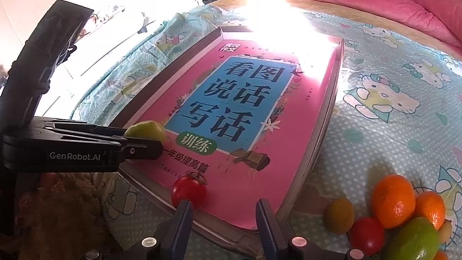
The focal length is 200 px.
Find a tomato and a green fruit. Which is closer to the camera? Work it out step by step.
Tomato: pixel (189, 187), depth ≈ 14.4 cm
Green fruit: pixel (148, 129), depth ≈ 17.8 cm
Compare the depths: 14.4 < 17.8
Answer: tomato
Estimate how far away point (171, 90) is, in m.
0.268
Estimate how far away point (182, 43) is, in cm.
37.1
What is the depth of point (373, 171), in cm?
14.1
